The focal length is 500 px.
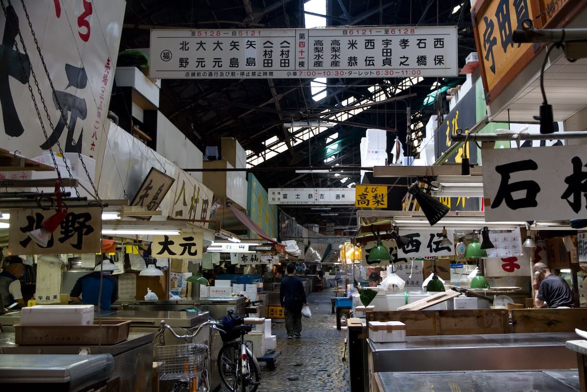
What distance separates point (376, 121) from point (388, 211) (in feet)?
51.8

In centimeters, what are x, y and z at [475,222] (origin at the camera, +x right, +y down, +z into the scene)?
(298, 43, 823)

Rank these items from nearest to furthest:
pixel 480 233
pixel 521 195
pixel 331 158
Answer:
pixel 521 195 < pixel 480 233 < pixel 331 158

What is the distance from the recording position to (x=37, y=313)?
4684 millimetres

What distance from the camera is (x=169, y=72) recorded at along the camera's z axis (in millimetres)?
7305

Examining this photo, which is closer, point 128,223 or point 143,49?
point 128,223

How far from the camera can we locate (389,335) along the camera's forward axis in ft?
17.4

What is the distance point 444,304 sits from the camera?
9688 mm

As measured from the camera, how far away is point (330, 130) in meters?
23.9

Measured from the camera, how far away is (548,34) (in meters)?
2.30

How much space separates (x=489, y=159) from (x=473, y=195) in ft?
11.1

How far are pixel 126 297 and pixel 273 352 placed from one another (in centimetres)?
543

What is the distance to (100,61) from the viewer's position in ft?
23.0

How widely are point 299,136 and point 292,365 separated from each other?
14.4m

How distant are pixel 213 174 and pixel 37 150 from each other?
11.3 m

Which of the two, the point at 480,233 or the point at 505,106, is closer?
the point at 505,106

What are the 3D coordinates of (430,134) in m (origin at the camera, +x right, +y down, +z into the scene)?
(4.20, -1.88, 15.36)

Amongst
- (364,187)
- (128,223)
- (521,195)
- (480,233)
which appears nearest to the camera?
(521,195)

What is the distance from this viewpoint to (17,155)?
3.08 metres

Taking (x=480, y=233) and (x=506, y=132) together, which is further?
(x=480, y=233)

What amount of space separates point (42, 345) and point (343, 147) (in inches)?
910

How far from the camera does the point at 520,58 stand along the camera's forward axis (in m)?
3.91

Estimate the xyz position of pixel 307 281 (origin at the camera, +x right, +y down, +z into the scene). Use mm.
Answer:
(1003, 5970, 34906)
